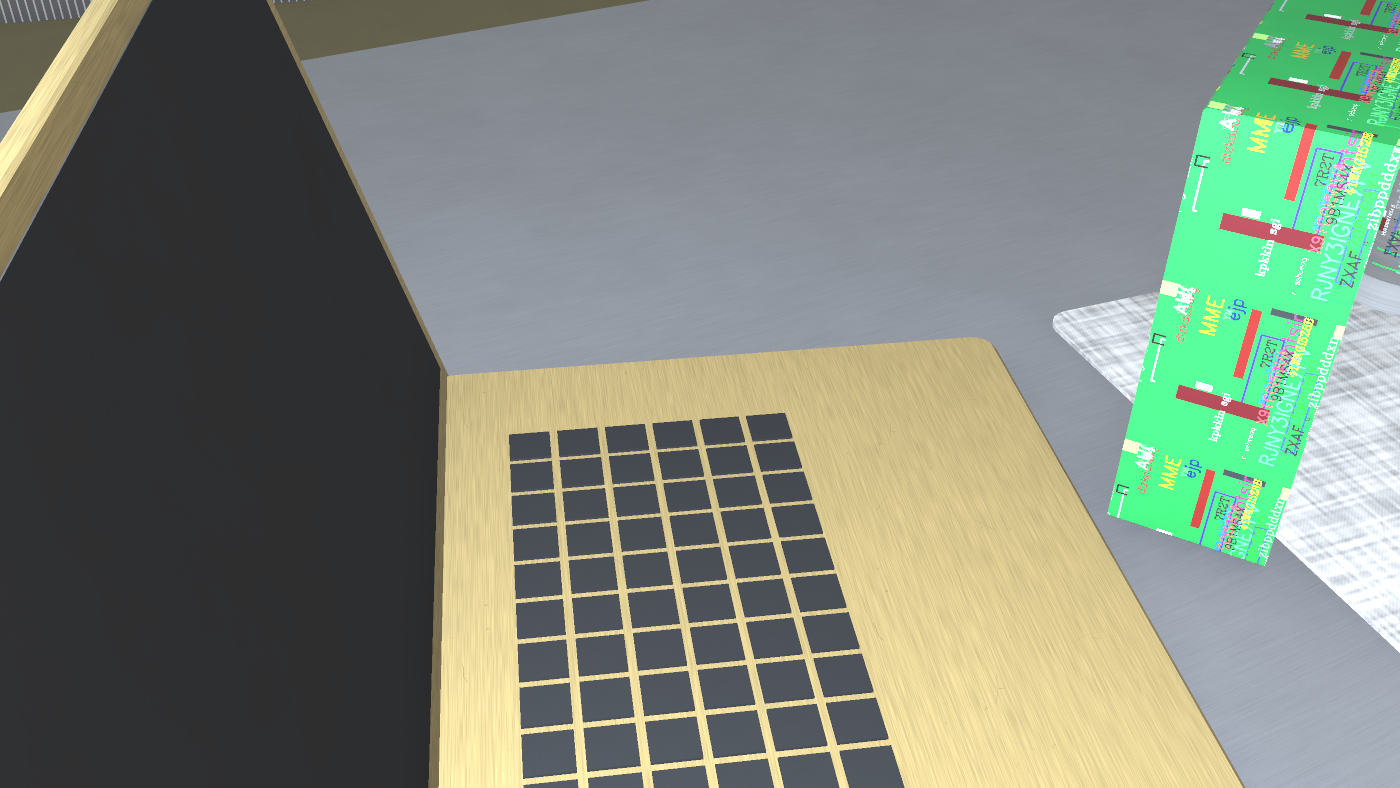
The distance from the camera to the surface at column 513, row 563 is 0.478 meters.
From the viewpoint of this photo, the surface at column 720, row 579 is 0.471 meters away.
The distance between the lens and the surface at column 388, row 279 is 0.518 meters.
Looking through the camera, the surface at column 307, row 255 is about 0.424 meters away.
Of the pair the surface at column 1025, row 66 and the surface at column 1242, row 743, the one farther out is the surface at column 1025, row 66.
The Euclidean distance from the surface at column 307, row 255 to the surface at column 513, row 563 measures 0.129 meters.
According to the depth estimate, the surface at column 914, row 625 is 0.454 meters from the camera.
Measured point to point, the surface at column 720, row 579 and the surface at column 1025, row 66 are 0.533 meters apart.
